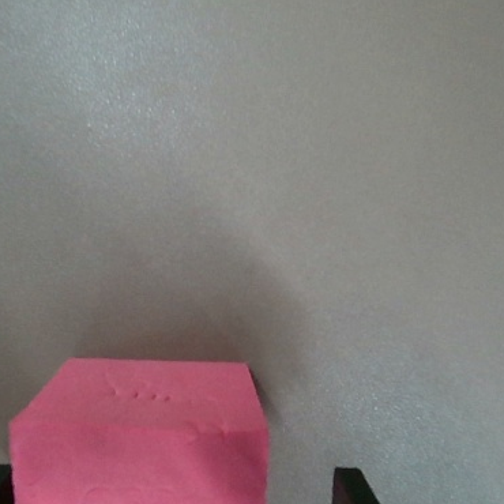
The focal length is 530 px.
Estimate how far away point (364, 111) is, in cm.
17.2
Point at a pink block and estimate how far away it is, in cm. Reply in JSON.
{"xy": [140, 455], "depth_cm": 12.4}
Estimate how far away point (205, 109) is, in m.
0.171
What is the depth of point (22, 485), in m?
0.125
